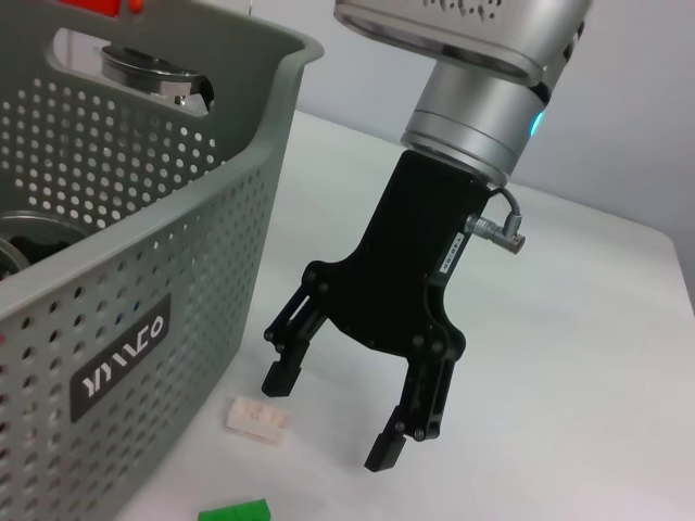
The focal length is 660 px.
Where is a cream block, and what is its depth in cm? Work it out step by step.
Pixel: (257, 419)
Edges: (230, 409), (284, 430)
Size in pixels = √((284 − 230)² + (430 − 409)²) = 58 px
Real size ≈ 3.1 cm
Distance = focal length × real size / size in pixels = 660 × 3.1 / 58 = 35.3 cm
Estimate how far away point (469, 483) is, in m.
0.36
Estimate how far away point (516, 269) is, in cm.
61.3
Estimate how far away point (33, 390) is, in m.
0.19
